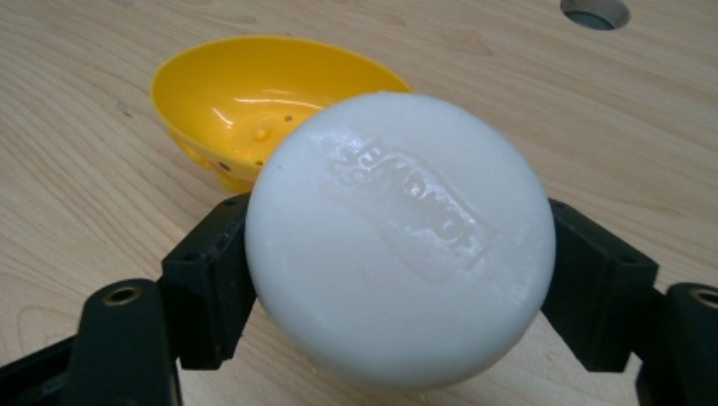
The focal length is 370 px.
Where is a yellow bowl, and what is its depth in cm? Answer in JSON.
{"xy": [243, 87], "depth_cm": 18.9}
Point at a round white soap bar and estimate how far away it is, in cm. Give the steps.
Position in the image: (400, 220)
Edges: (292, 133), (509, 350)
Apparent span = sqrt((509 - 292)^2 + (350 - 133)^2) = 307 px
True span ≈ 6.0 cm
Depth = focal length * true span / apparent span = 370 * 6.0 / 307 = 7.2 cm
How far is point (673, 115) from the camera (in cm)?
22.5
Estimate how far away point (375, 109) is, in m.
0.079
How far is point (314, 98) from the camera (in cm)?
19.1
